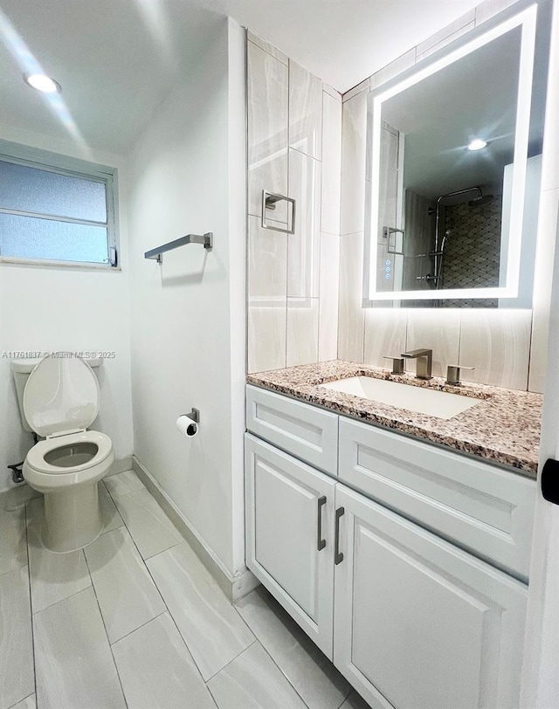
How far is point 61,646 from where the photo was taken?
3.83ft

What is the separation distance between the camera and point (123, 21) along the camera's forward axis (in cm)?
115

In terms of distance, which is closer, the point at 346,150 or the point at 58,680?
the point at 58,680

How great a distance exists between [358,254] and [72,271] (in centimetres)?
169

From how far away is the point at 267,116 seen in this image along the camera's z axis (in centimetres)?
125

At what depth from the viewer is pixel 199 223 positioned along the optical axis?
4.58 feet

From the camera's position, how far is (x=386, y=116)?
4.56 ft

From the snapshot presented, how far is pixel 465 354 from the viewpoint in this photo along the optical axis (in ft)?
3.95

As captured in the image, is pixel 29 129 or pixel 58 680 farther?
pixel 29 129

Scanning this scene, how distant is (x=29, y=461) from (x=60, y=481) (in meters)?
0.24

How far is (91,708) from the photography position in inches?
38.8

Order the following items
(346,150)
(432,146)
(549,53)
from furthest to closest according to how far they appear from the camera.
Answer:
(346,150) > (432,146) > (549,53)

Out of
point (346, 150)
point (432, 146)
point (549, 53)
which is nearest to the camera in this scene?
point (549, 53)

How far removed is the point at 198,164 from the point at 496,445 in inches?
55.9

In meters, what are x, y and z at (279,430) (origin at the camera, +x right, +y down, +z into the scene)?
(0.00, 0.26, 1.17)

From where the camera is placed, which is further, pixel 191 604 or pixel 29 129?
pixel 29 129

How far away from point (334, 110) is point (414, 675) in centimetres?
201

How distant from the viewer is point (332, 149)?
152 centimetres

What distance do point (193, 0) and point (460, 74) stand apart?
0.92m

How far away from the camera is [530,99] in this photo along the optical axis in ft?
3.30

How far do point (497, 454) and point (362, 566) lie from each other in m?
0.50

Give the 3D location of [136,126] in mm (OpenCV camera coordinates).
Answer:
(-773, -1236, 1807)

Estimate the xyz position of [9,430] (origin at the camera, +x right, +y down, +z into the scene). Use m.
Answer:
(-1.55, 0.44, 1.92)
